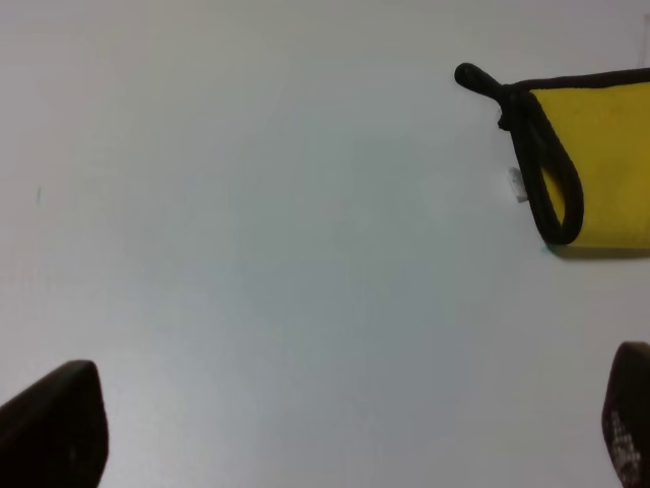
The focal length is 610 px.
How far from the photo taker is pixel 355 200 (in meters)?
0.369

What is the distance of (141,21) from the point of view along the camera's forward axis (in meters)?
0.430

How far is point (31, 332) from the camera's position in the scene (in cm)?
32.0

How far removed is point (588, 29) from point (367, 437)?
1.086 feet

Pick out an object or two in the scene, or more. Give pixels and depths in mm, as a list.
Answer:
- small white tag (518,184): 380 mm

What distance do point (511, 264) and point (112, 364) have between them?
0.731 feet

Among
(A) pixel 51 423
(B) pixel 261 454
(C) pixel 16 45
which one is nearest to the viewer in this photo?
(A) pixel 51 423

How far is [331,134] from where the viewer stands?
1.283 ft

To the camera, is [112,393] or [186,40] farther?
[186,40]

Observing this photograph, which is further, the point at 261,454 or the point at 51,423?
the point at 261,454

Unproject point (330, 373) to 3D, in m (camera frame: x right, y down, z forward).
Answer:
(0.000, 0.065, 0.318)

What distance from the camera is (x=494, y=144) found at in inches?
15.45

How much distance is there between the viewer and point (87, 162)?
14.66 inches

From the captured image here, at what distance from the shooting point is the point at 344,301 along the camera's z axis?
1.108 ft

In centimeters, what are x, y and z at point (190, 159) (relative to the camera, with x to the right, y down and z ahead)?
(-8.5, -5.4, 37.7)

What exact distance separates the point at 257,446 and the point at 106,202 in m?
0.166

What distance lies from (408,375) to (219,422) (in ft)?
0.322

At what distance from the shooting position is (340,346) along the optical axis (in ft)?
1.067
